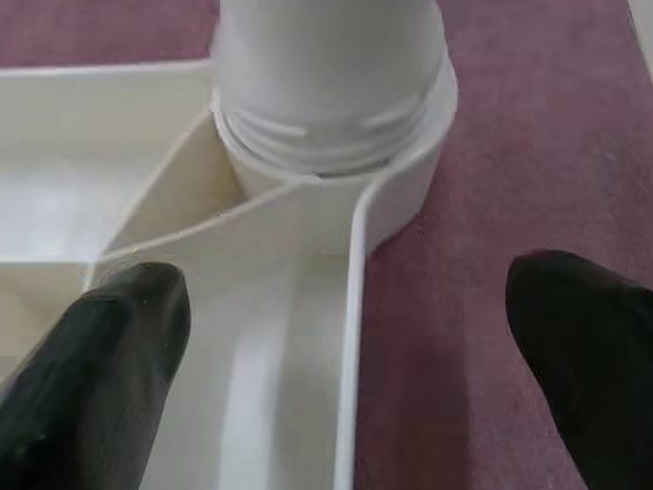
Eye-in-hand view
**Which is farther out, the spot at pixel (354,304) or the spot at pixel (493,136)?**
the spot at pixel (493,136)

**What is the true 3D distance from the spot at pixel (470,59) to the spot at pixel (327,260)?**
9.5 centimetres

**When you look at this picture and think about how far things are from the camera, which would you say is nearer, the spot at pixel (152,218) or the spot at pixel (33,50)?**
the spot at pixel (152,218)

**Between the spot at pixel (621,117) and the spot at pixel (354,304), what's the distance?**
12.2 centimetres

